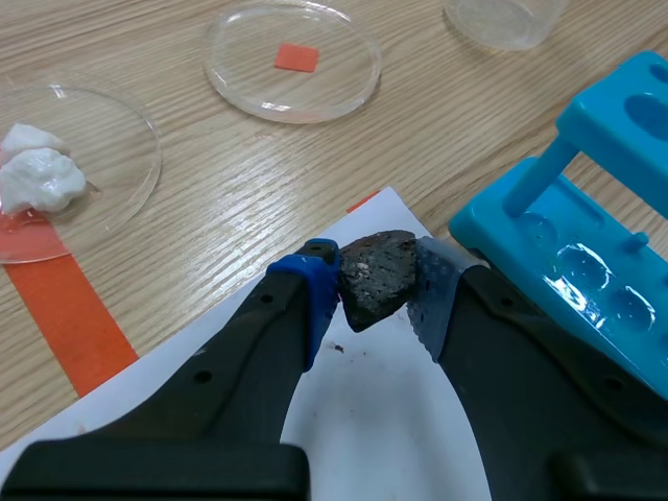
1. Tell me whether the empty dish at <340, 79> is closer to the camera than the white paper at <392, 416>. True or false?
False.
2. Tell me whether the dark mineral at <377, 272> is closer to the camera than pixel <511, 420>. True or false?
False.
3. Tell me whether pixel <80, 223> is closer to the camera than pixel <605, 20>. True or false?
True.
